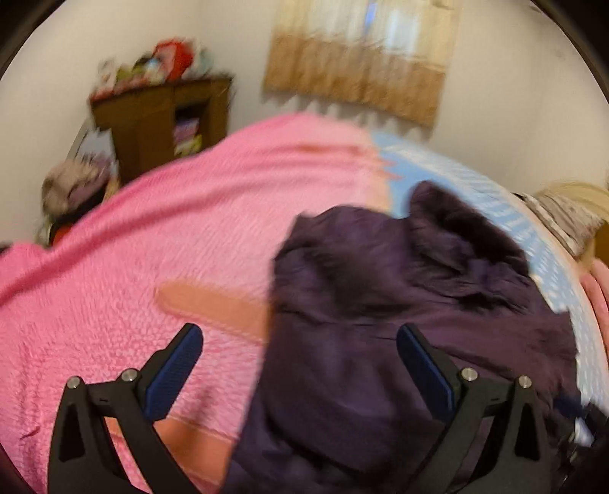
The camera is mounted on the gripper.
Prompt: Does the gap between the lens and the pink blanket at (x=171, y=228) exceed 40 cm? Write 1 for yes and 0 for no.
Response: 0

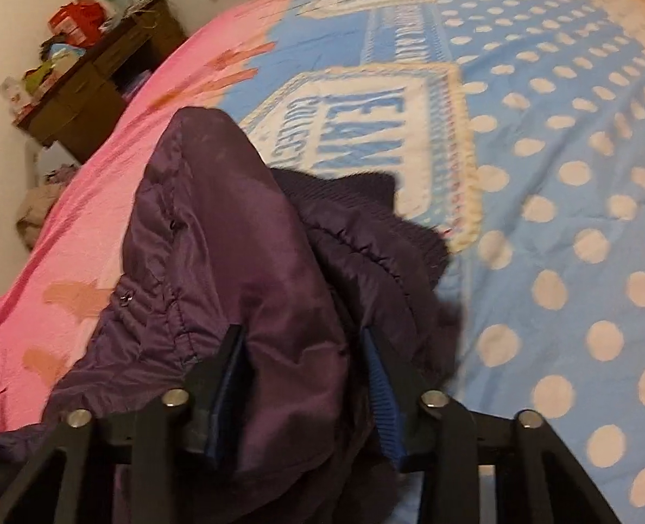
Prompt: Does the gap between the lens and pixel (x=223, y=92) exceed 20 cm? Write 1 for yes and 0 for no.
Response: 1

